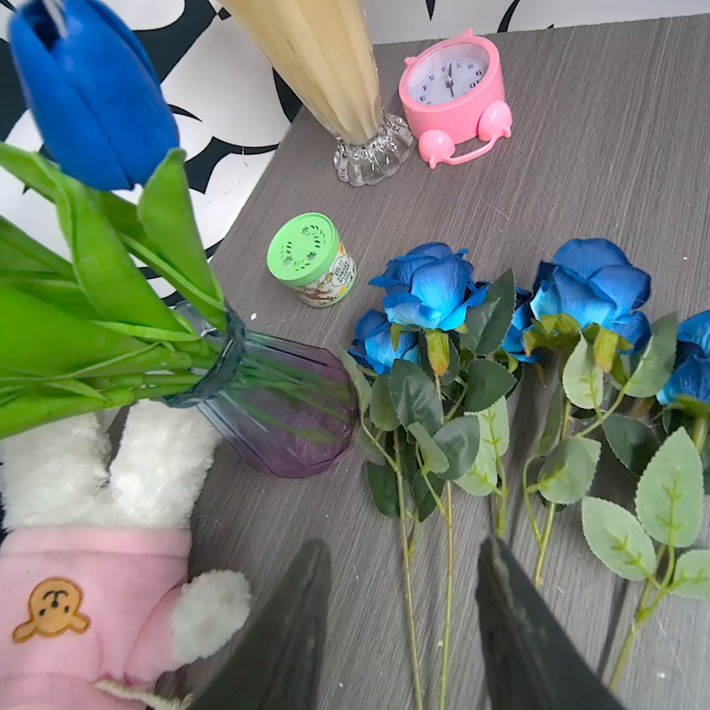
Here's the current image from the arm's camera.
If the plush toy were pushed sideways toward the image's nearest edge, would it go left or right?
left

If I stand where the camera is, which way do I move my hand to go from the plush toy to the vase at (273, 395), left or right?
right

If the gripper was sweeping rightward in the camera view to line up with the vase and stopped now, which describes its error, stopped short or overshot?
overshot

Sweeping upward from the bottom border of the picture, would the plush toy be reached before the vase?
yes

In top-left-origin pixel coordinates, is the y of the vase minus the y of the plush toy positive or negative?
negative

